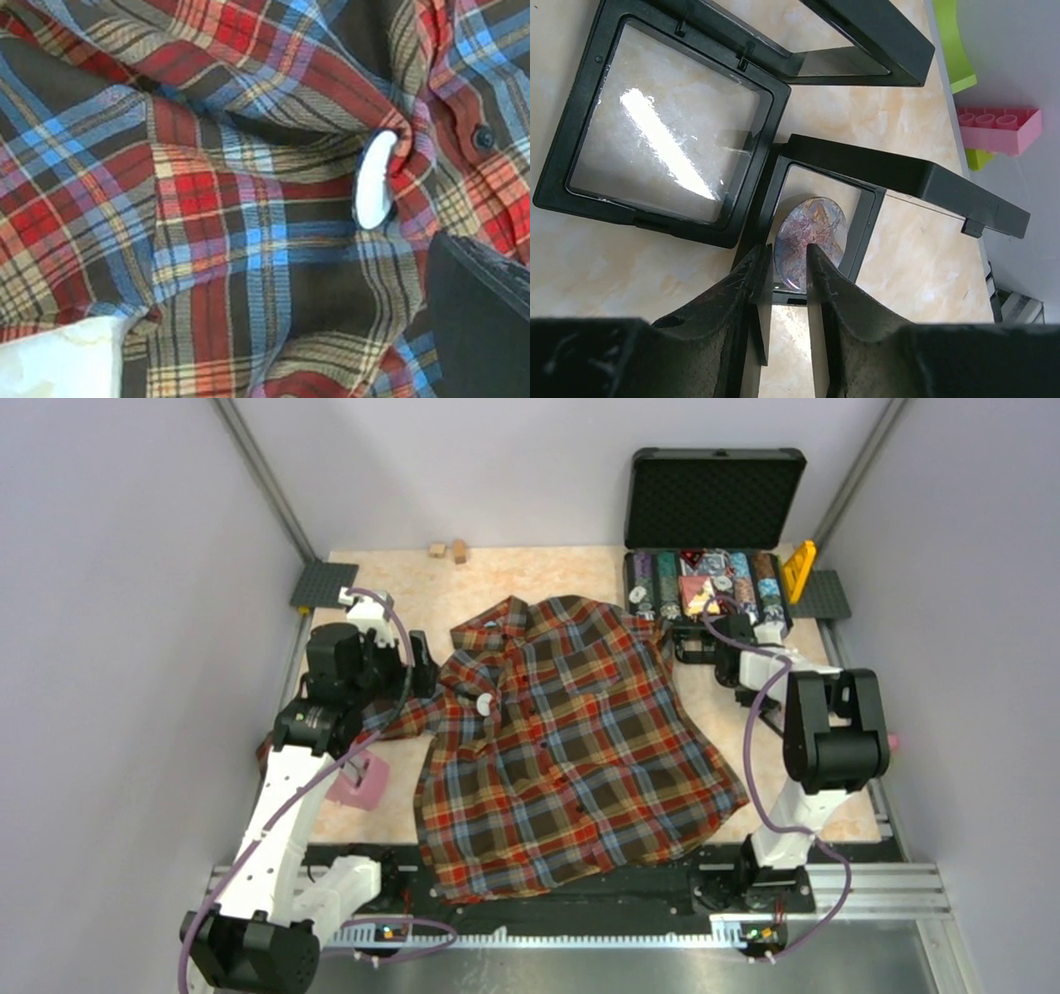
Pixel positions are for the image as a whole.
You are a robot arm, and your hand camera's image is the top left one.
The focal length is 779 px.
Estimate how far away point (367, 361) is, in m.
0.330
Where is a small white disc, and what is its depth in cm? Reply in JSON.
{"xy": [372, 179], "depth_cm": 31.4}
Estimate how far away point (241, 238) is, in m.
0.360
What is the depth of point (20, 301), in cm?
34.7
